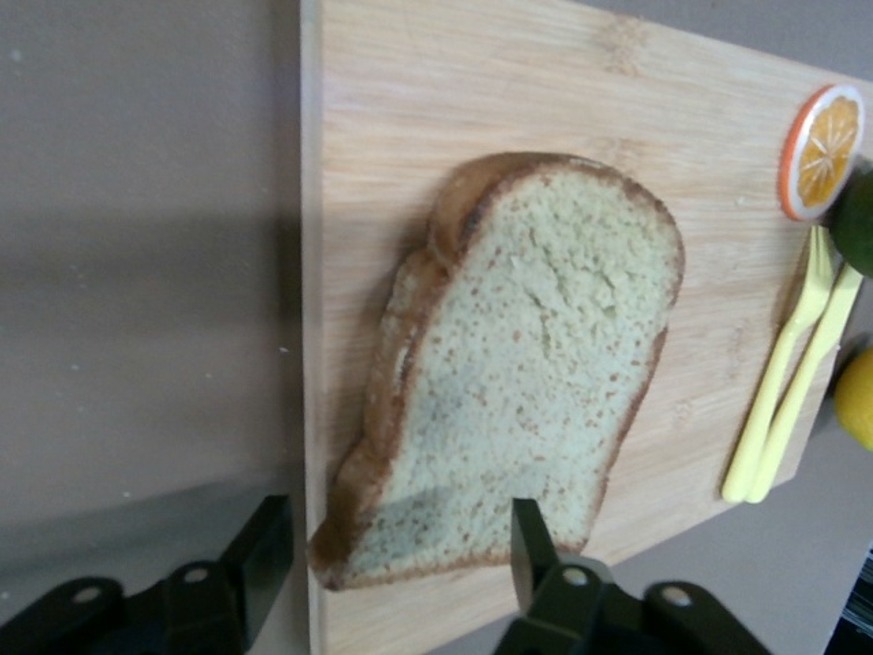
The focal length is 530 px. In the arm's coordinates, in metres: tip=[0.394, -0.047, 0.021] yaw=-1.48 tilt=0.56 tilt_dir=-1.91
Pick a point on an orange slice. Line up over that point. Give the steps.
Orange slice: pixel (823, 143)
Going straight down, the gripper lands at: (404, 521)
Gap right in the image ≈ 0.214 m
Gap up in the image ≈ 0.109 m
Image right, in the arm's axes = (cos(yaw), sin(yaw)) = (cos(-1.48), sin(-1.48)) = (0.091, -0.996)
Image up, in the arm's axes = (-sin(yaw), cos(yaw)) = (0.996, 0.091)
Move = gap right × image right + gap up × image up = 0.214 × (0.091, -0.996) + 0.109 × (0.996, 0.091) = (0.128, -0.203) m
New position = tip + move = (0.394, -0.047) + (0.128, -0.203) = (0.522, -0.250) m
Length of the move = √(0.128² + (-0.203)²) = 0.240 m
Lined up before the move (within 0.02 m)? 0.240 ≥ 0.02, so no
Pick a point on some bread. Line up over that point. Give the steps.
Bread: pixel (525, 319)
Going straight down, the gripper lands at: (404, 521)
Gap right in the image ≈ 0.041 m
Gap up in the image ≈ 0.061 m
Image right, in the arm's axes = (cos(yaw), sin(yaw)) = (cos(-1.48), sin(-1.48)) = (0.091, -0.996)
Image up, in the arm's axes = (-sin(yaw), cos(yaw)) = (0.996, 0.091)
Move = gap right × image right + gap up × image up = 0.041 × (0.091, -0.996) + 0.061 × (0.996, 0.091) = (0.064, -0.035) m
New position = tip + move = (0.394, -0.047) + (0.064, -0.035) = (0.458, -0.082) m
Length of the move = √(0.064² + (-0.035)²) = 0.073 m
Lined up before the move (within 0.02 m)? 0.073 ≥ 0.02, so no
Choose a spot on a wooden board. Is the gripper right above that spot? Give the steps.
Wooden board: pixel (419, 88)
Going straight down, the gripper lands at: (404, 521)
Gap right in the image ≈ 0.014 m
Gap up in the image ≈ 0.125 m
Image right, in the arm's axes = (cos(yaw), sin(yaw)) = (cos(-1.48), sin(-1.48)) = (0.091, -0.996)
Image up, in the arm's axes = (-sin(yaw), cos(yaw)) = (0.996, 0.091)
Move = gap right × image right + gap up × image up = 0.014 × (0.091, -0.996) + 0.125 × (0.996, 0.091) = (0.126, -0.003) m
New position = tip + move = (0.394, -0.047) + (0.126, -0.003) = (0.520, -0.050) m
Length of the move = √(0.126² + (-0.003)²) = 0.126 m
Lined up (within 0.02 m)? 0.126 ≥ 0.02, so no
